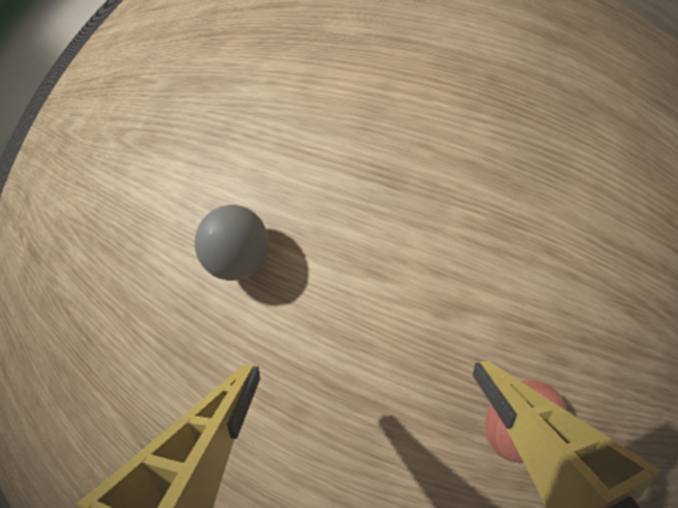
[INFO] range offset the surface at (325, 37) behind the surface at (489, 265): 6.3 cm
[INFO] point-to-point distance the surface at (489, 265)–the ball at (232, 243): 13.7 cm
[INFO] depth reading for the ball at (232, 243): 14.8 cm
[INFO] dist the surface at (325, 37) to the surface at (439, 130): 13.7 cm
[INFO] the surface at (65, 116) rearward offset from the surface at (276, 258): 12.6 cm
[INFO] excess range of the surface at (17, 233) relative to the surface at (404, 31): 7.6 cm
[INFO] sensor-to-surface at (439, 130) distance: 18.1 cm
[INFO] point-to-point distance the surface at (17, 233)–the surface at (65, 116): 18.9 cm
